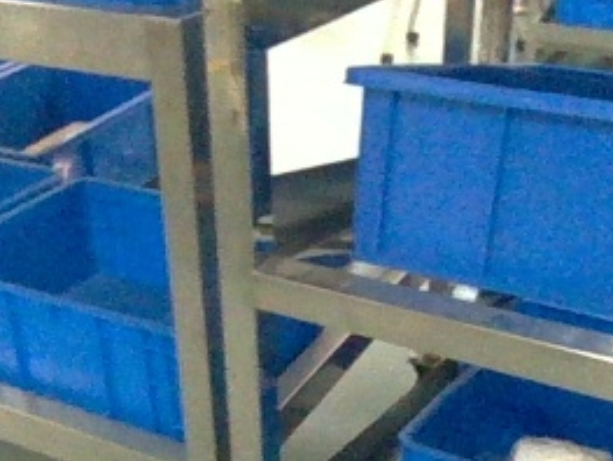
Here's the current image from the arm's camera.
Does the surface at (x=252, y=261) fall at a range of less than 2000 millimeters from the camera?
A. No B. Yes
B
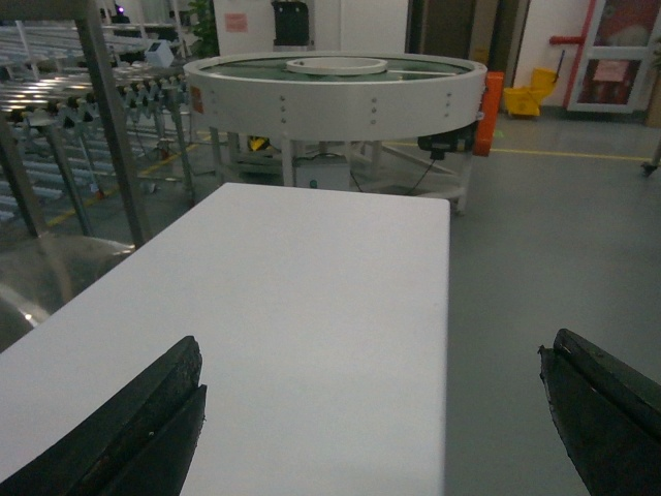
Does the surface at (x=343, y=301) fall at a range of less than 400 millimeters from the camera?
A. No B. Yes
A
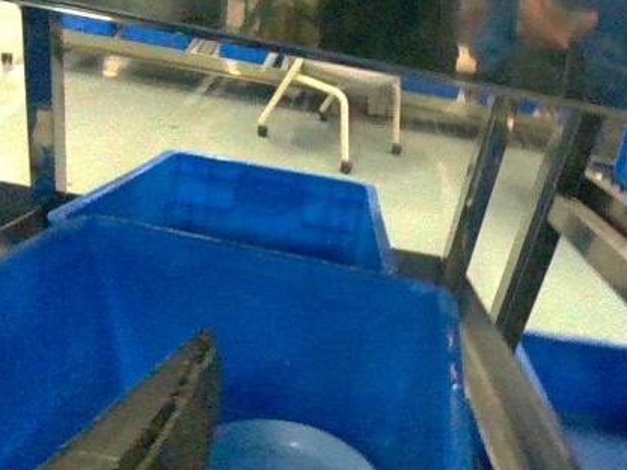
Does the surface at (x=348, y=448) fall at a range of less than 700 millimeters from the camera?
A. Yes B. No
A
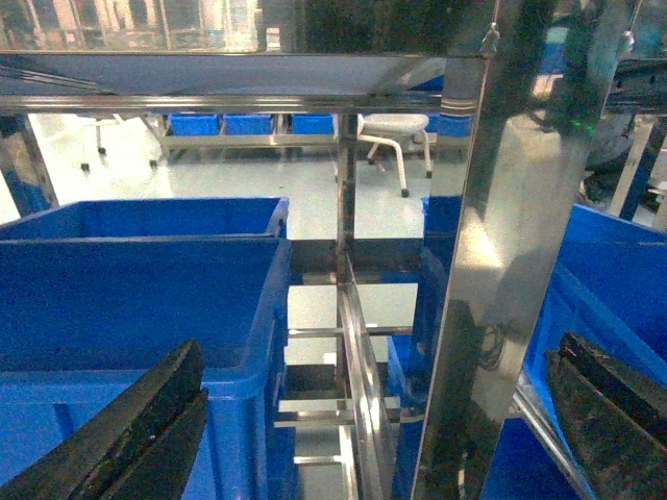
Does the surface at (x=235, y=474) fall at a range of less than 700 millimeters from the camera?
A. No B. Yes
B
